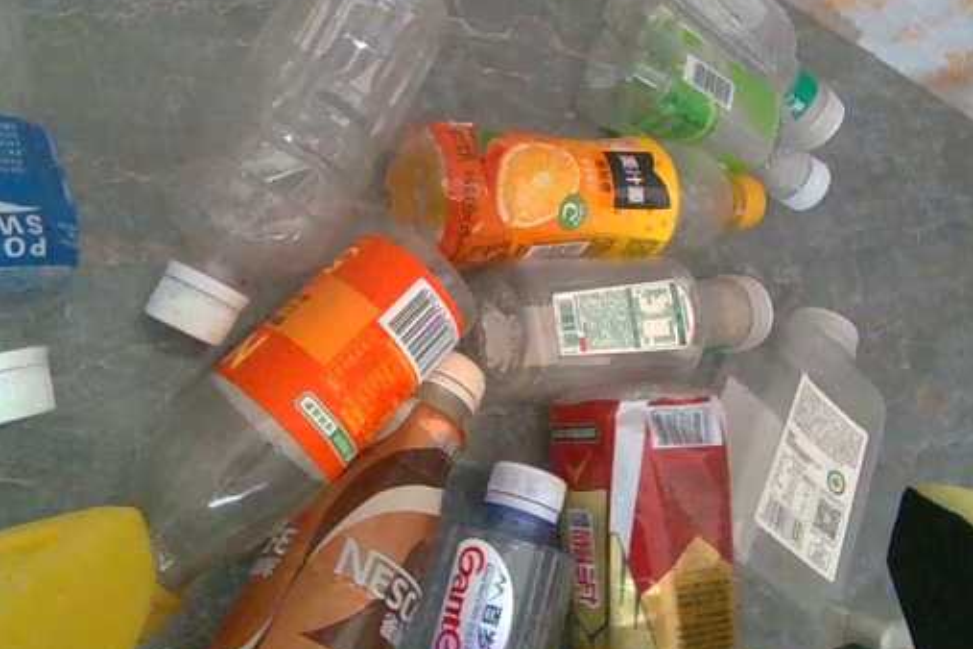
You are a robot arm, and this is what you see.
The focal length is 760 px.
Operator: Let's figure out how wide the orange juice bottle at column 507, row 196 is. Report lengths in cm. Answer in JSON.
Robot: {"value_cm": 5.1}
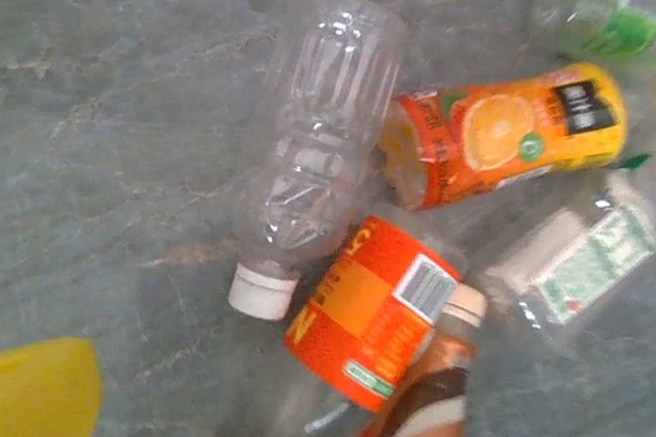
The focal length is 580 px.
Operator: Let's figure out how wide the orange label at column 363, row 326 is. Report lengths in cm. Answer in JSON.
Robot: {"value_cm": 7.5}
